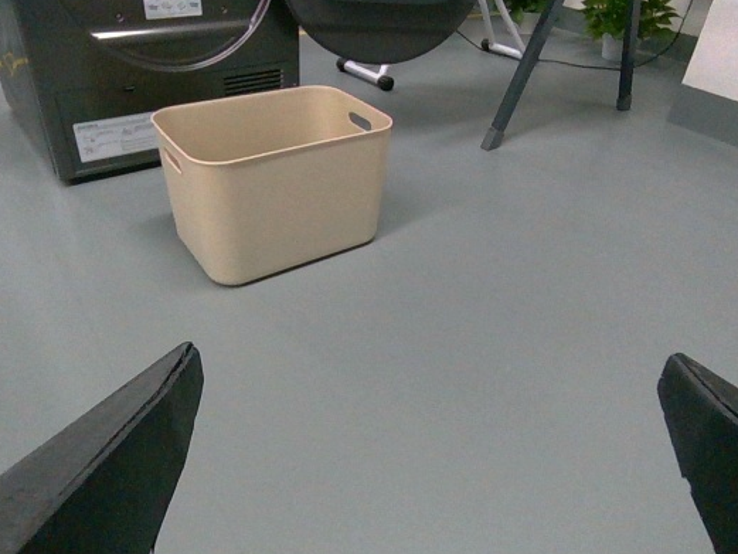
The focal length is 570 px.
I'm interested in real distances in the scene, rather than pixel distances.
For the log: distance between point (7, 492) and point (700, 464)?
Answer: roughly 0.097 m
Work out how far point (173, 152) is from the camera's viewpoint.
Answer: Looks like 0.913 m.
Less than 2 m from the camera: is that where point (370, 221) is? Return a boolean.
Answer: true
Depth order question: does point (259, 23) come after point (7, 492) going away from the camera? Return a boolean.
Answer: true
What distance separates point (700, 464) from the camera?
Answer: Roughly 0.089 m from the viewpoint.
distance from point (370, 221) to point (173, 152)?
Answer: That's roughly 0.377 m.
